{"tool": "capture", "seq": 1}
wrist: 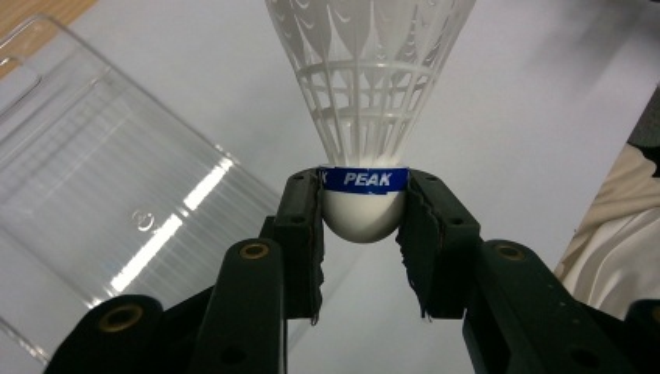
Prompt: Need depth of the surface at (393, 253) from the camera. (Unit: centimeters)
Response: 29.6 cm

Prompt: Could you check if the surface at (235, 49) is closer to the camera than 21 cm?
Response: no

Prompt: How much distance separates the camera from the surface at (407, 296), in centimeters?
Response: 28.9 cm

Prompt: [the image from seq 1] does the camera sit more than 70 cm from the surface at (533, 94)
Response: no

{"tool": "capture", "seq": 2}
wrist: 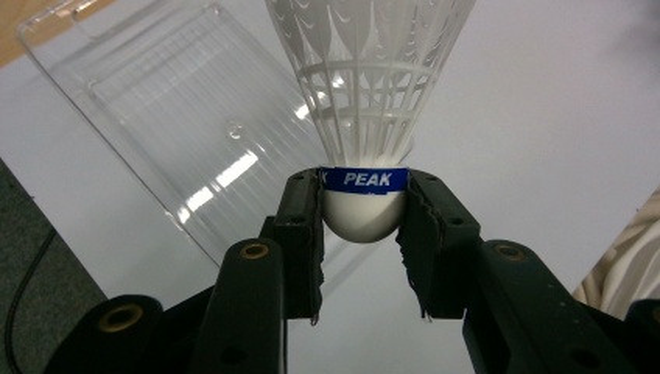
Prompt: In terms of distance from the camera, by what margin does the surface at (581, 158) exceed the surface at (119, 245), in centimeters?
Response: 5.1 cm

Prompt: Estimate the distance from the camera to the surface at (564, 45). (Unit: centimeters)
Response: 36.2 cm

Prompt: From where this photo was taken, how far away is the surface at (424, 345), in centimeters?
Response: 27.8 cm

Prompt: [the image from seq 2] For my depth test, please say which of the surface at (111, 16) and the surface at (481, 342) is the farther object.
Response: the surface at (111, 16)

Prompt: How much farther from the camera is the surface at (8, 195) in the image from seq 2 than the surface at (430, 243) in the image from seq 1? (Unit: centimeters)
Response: 78.9 cm

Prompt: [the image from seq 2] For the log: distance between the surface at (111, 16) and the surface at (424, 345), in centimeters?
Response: 42.0 cm

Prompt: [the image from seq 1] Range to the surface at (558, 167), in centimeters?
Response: 32.9 cm

